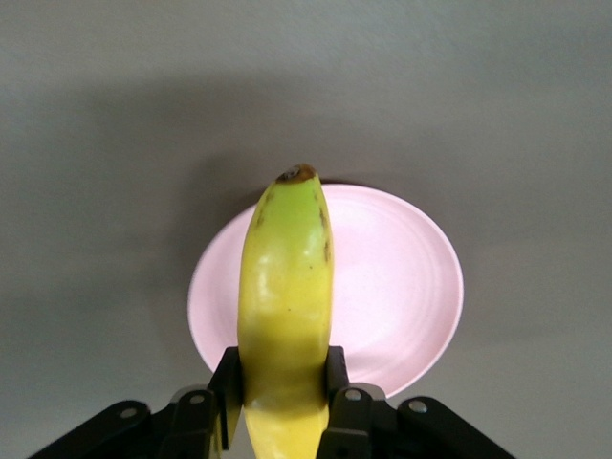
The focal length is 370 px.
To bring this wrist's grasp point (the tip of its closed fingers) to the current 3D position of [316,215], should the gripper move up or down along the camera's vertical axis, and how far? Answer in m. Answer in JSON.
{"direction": "up", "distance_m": 0.065}

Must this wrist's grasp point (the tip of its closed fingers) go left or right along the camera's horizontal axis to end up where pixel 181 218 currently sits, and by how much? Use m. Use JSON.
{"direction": "left", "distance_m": 0.077}

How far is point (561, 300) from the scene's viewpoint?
31.1cm

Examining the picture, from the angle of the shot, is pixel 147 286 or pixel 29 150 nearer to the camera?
pixel 29 150

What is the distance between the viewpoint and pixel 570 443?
0.387 metres

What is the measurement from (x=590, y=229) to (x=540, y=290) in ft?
0.196

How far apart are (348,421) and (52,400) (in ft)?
1.045

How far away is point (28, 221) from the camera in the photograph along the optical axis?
0.810 ft

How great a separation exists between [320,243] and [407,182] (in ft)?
0.485

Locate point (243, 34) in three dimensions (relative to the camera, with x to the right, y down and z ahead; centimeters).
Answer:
(-3.8, -11.4, 21.4)

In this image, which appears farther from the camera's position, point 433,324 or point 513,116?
point 433,324

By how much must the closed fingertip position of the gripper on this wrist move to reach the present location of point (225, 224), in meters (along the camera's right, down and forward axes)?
(-0.047, -0.064, 0.095)

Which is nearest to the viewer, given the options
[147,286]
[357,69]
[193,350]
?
[357,69]

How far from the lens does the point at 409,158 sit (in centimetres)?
25.1

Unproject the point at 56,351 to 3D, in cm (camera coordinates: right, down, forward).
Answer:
(-19.9, 9.5, 29.0)

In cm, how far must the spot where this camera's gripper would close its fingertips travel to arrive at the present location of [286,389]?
2.7

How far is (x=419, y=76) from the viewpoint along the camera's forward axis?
231mm

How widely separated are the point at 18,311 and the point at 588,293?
1.489ft

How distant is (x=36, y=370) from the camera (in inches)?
11.61

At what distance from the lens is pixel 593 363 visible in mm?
343

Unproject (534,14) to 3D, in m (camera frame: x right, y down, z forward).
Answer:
(0.137, -0.131, 0.222)

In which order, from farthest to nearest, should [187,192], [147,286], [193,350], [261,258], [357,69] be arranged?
[193,350] → [147,286] → [187,192] → [357,69] → [261,258]

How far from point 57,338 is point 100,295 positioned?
0.055m

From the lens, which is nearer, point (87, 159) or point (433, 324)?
point (87, 159)

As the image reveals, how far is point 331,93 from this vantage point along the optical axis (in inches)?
9.08

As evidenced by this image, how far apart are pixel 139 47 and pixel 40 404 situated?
300mm

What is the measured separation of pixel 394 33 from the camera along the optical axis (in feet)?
0.722
